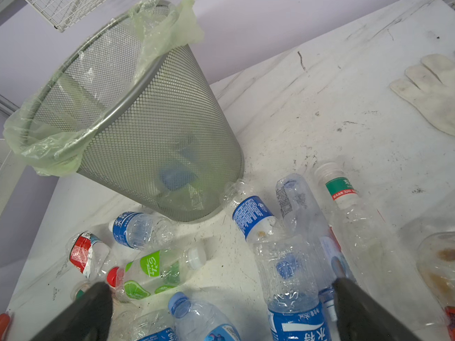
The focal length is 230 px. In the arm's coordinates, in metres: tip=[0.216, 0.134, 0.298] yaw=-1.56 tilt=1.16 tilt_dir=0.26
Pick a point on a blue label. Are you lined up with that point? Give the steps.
Blue label: at (297, 334)
Where the gripper would land, going straight down: (315, 319)
Gap right in the image ≈ -0.020 m
Gap up in the image ≈ -0.013 m
Image right, in the arm's axes = (cos(yaw), sin(yaw)) = (cos(-1.56), sin(-1.56)) = (0.011, -1.000)
Image up, in the arm's axes = (-sin(yaw), cos(yaw)) = (1.000, 0.011)
Move = gap right × image right + gap up × image up = -0.020 × (0.011, -1.000) + (-0.013) × (1.000, 0.011) = (-0.013, 0.020) m
New position = tip + move = (0.216, 0.134) + (-0.013, 0.020) = (0.203, 0.154) m
Distance to move = √((-0.013)² + 0.020²) = 0.024 m
Lined up (within 0.02 m)? 0.024 ≥ 0.02, so no
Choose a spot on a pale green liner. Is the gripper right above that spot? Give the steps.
Pale green liner: at (172, 32)
Where the gripper would land, going straight down: (315, 319)
Gap right in the image ≈ -0.053 m
Gap up in the image ≈ 0.233 m
Image right, in the arm's axes = (cos(yaw), sin(yaw)) = (cos(-1.56), sin(-1.56)) = (0.011, -1.000)
Image up, in the arm's axes = (-sin(yaw), cos(yaw)) = (1.000, 0.011)
Move = gap right × image right + gap up × image up = -0.053 × (0.011, -1.000) + 0.233 × (1.000, 0.011) = (0.232, 0.056) m
New position = tip + move = (0.216, 0.134) + (0.232, 0.056) = (0.448, 0.190) m
Distance to move = √(0.232² + 0.056²) = 0.239 m
Lined up (within 0.02 m)? 0.239 ≥ 0.02, so no
